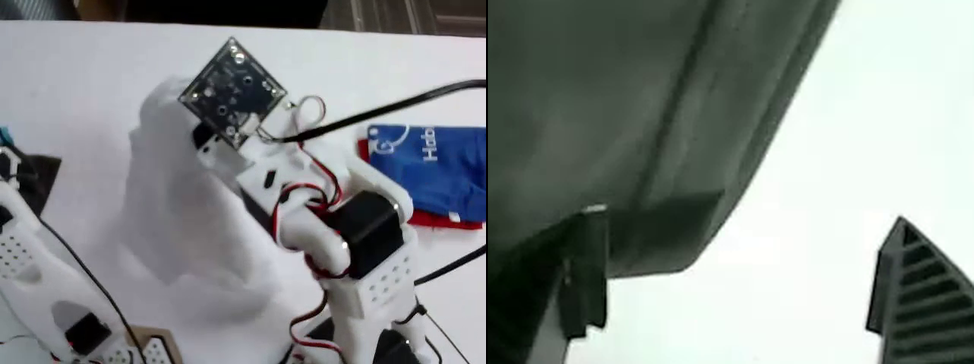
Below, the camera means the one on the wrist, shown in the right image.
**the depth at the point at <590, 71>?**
It's roughly 5.0 inches from the lens.

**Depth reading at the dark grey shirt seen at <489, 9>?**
It's 4.2 inches away.

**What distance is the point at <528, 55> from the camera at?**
Its depth is about 4.5 inches.

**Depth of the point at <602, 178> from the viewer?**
Approximately 5.8 inches.

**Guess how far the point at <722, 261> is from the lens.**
6.9 inches.

